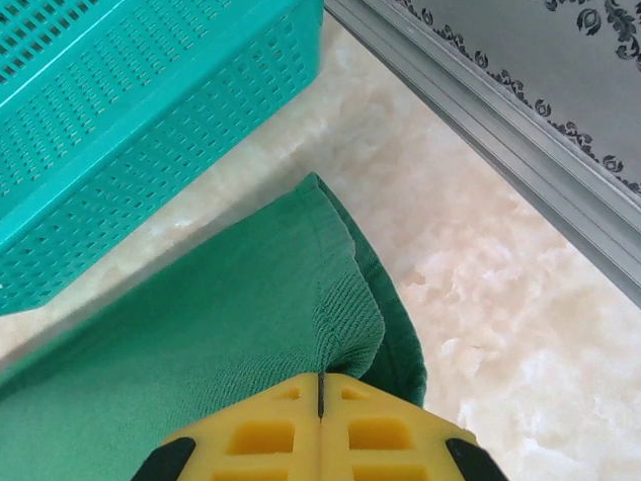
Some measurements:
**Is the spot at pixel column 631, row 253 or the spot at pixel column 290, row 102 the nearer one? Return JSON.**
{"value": "spot at pixel column 631, row 253"}

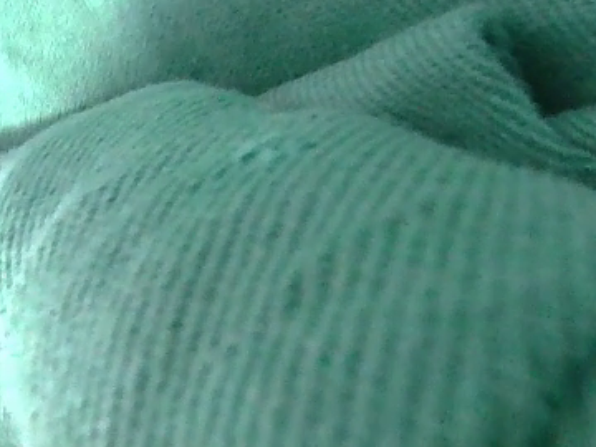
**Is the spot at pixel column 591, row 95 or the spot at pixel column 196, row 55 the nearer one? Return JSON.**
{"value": "spot at pixel column 591, row 95"}

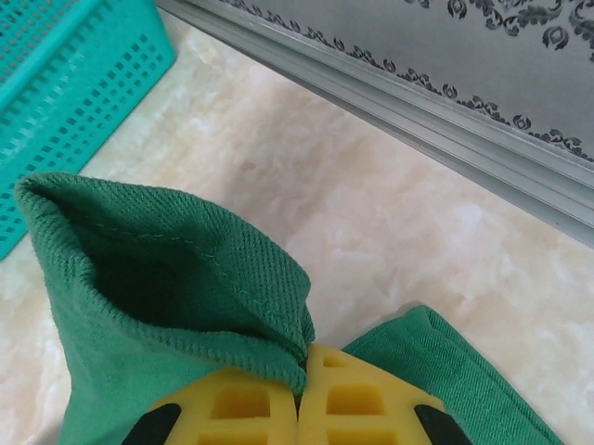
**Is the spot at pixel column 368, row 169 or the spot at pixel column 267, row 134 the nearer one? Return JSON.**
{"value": "spot at pixel column 368, row 169"}

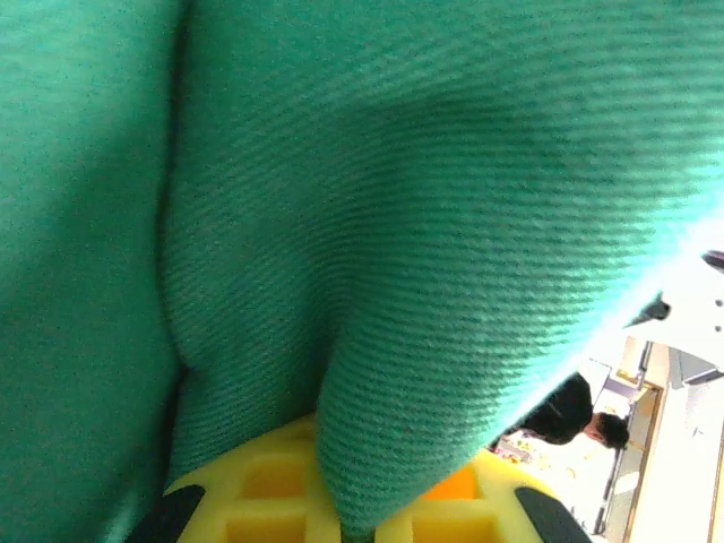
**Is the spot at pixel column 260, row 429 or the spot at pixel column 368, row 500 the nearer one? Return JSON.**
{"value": "spot at pixel column 368, row 500"}

